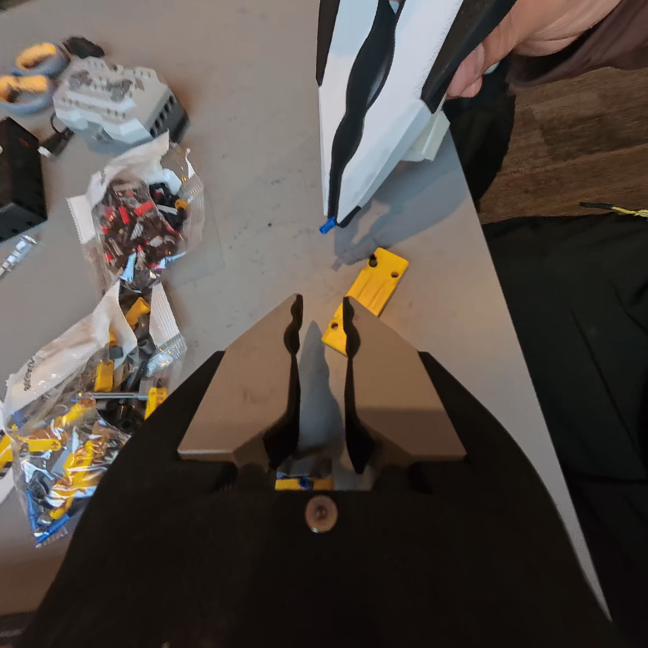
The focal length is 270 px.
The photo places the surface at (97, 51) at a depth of 0.274 m.
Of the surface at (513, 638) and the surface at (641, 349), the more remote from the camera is the surface at (641, 349).
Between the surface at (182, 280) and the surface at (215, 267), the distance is 0.028 m.
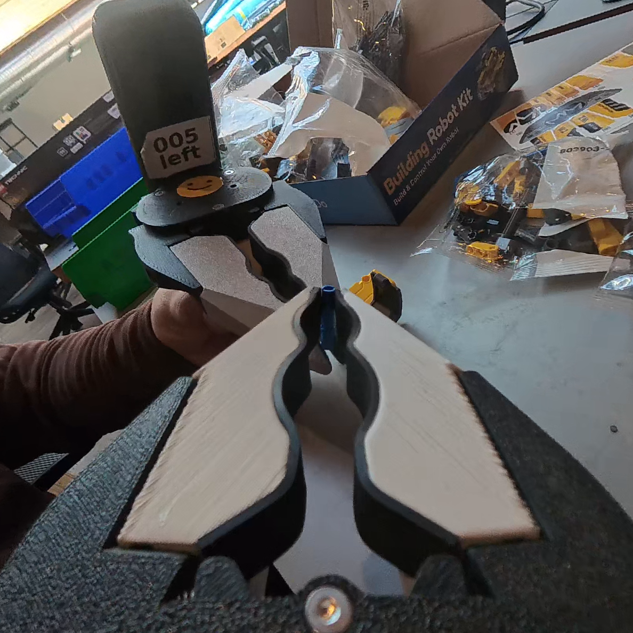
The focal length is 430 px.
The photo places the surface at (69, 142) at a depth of 1.051 m.
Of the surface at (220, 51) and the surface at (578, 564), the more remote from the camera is the surface at (220, 51).
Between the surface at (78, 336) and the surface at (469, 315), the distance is 0.340 m.
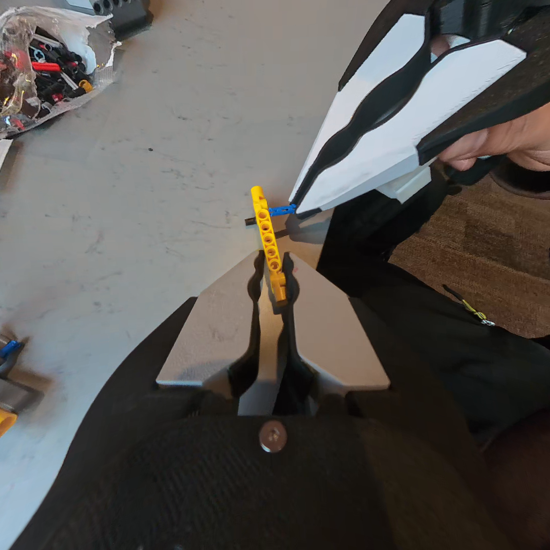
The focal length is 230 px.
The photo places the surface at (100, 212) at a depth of 0.157 m.
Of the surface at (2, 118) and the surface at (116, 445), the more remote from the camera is the surface at (2, 118).
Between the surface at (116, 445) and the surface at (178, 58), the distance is 0.277 m.
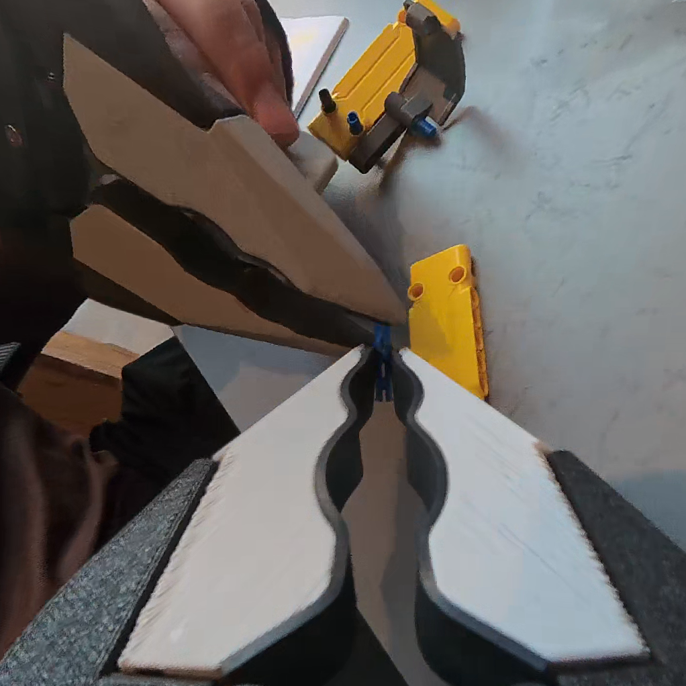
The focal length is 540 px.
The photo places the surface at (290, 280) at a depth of 0.143 m.
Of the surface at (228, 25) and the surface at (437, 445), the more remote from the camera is the surface at (228, 25).
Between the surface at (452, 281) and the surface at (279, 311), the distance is 0.062 m.
